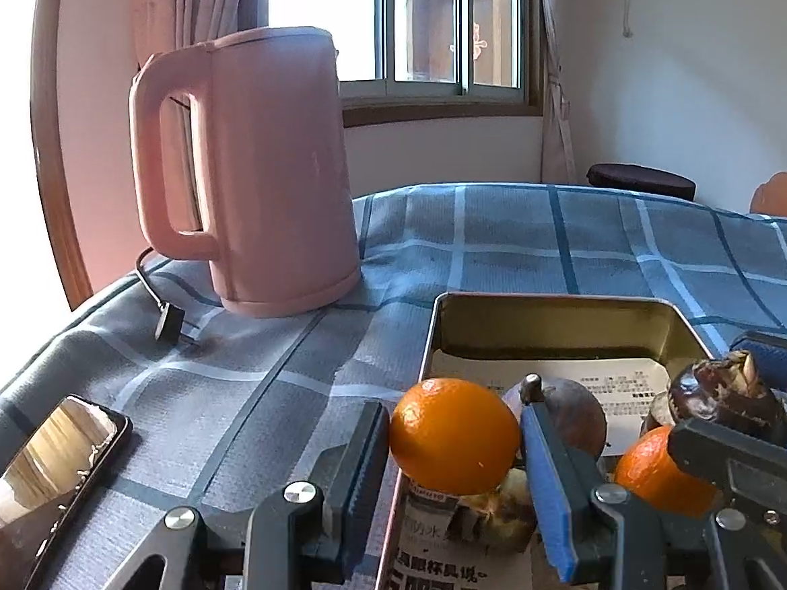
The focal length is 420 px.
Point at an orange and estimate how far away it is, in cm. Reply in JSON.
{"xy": [456, 436], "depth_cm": 10.8}
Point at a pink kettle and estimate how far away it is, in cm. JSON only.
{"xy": [277, 239], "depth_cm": 29.5}
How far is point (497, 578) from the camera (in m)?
0.131
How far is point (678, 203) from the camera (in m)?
0.429
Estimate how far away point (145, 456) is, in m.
0.171
